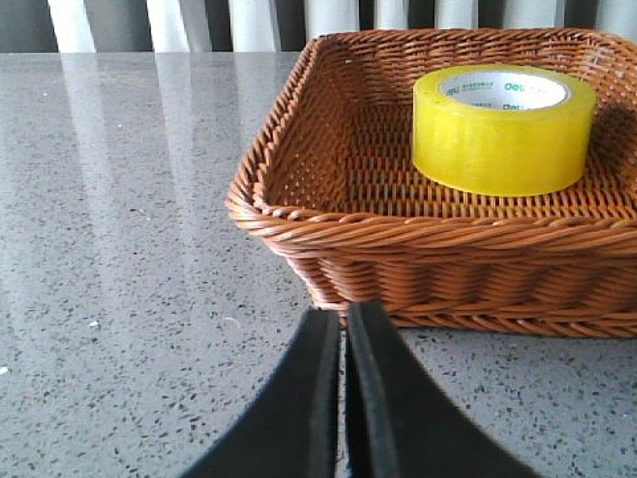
Prompt: Camera-to-point at x=460, y=340 range in cm? Answer in JSON.
Response: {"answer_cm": 29.1}

Prompt: Camera-to-point at x=380, y=363 range in cm? Answer in JSON.
Response: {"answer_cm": 9.0}

Prompt: Camera-to-point at x=117, y=297 range in cm? Answer in JSON.
Response: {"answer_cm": 33.9}

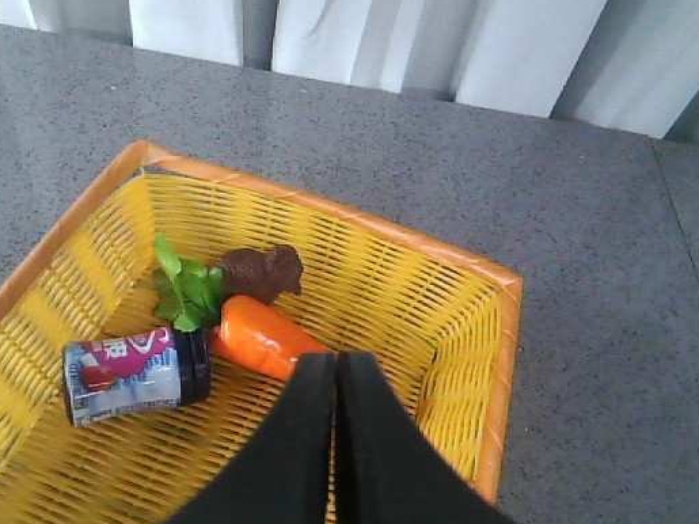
Prompt: Camera-to-point at x=155, y=469 range in cm? Answer in JSON.
Response: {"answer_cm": 39.3}

Prompt: Camera-to-point at x=322, y=425 range in cm? Answer in JSON.
Response: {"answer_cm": 8.8}

Prompt: Camera-to-point at x=496, y=148 range in cm? Answer in JSON.
Response: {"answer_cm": 62.9}

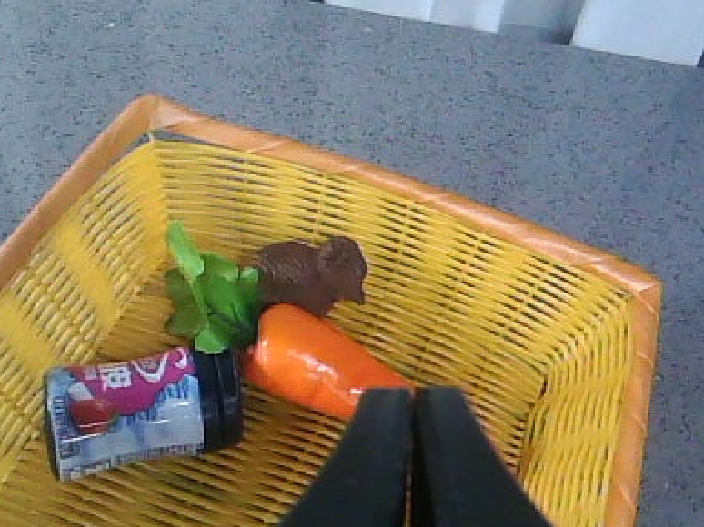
Prompt: Camera-to-point at x=244, y=51 range in cm? Answer in JSON.
Response: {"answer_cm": 59.7}

Prompt: Camera-to-point at x=239, y=288 range in cm? Answer in JSON.
Response: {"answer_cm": 42.0}

Prompt: Camera-to-point at x=193, y=295 range in cm? Answer in JSON.
Response: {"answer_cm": 43.0}

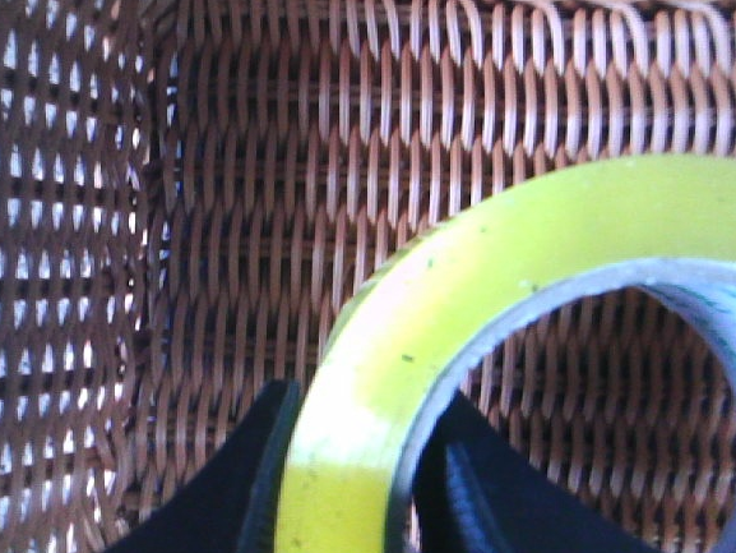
Prompt: Camera-to-point at x=253, y=44 range in cm? Answer in JSON.
Response: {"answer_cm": 17.1}

Prompt: Camera-to-point at x=51, y=533 range in cm? Answer in JSON.
Response: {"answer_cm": 15.5}

Prompt: Camera-to-point at x=453, y=493 range in cm? Answer in JSON.
Response: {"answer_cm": 7.9}

